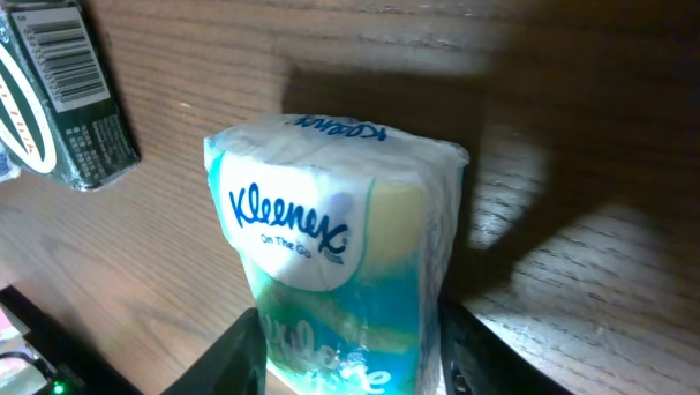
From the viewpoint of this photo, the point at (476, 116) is 0.07 meters away.
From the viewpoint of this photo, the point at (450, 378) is 0.08 meters away.
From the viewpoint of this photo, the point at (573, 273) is 0.08 meters away.
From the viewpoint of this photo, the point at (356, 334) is 0.07 meters away.
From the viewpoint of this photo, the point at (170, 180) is 0.14 meters away.
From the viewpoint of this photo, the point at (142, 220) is 0.17 meters away.
